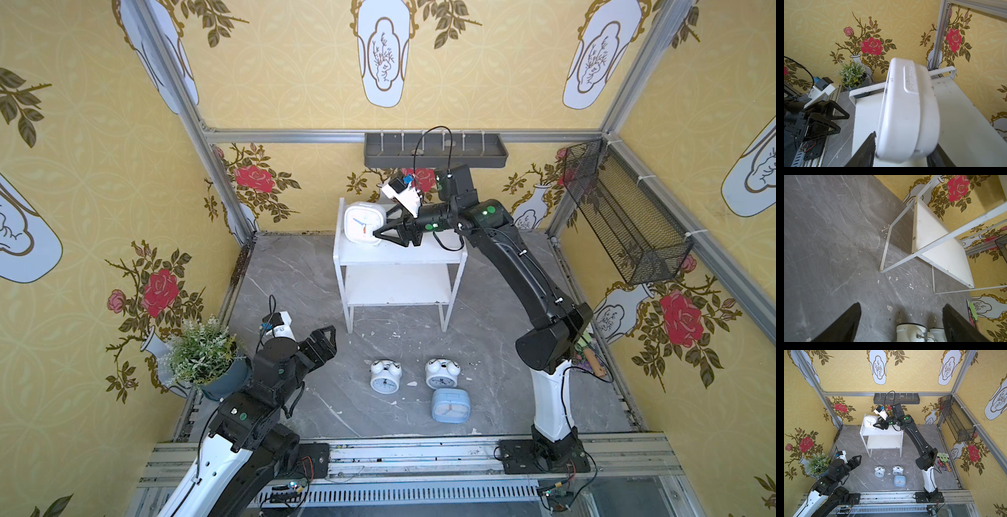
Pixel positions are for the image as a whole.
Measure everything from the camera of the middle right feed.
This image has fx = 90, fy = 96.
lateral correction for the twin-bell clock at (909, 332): 2.2 cm right.
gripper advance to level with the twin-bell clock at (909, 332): 5.3 cm.
